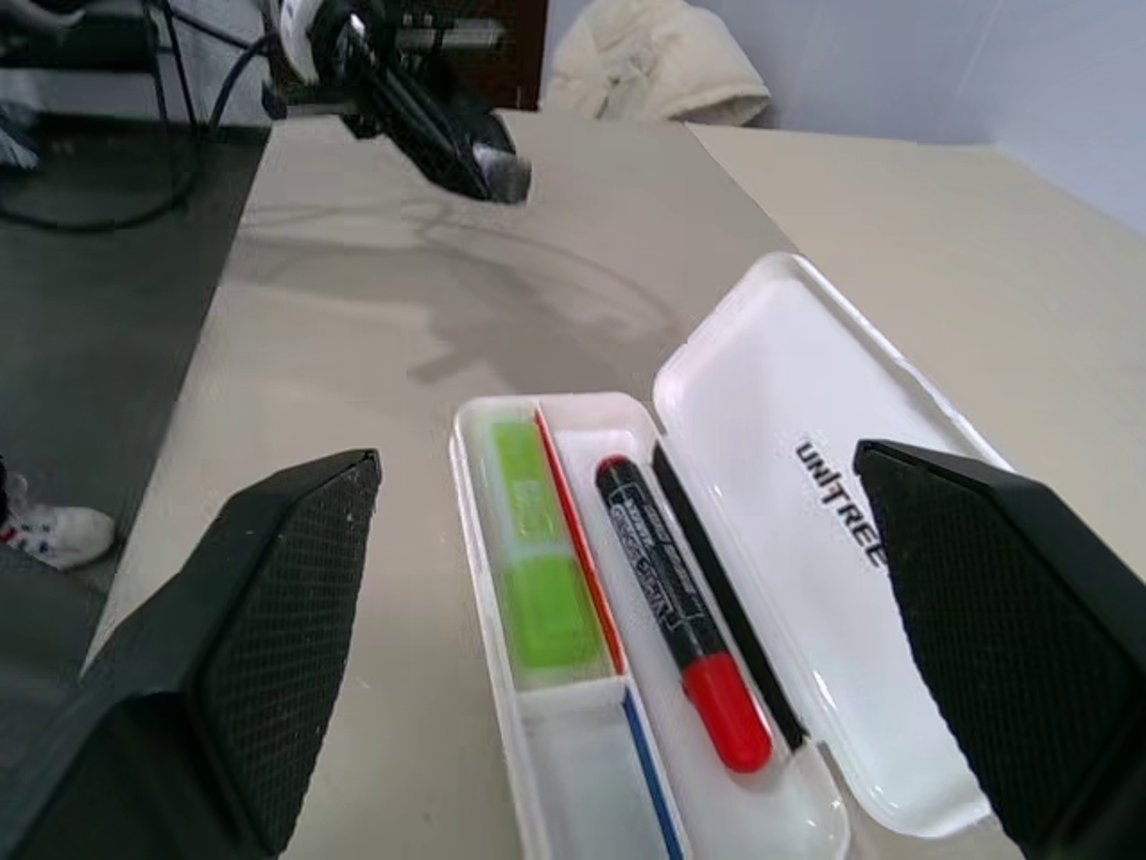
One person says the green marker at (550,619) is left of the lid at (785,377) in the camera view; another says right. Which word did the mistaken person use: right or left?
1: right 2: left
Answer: 1
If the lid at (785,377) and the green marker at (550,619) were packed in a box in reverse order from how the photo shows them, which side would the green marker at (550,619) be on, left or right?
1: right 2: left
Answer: 1
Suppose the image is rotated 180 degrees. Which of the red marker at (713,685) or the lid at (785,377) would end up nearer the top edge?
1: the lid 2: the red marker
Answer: 2
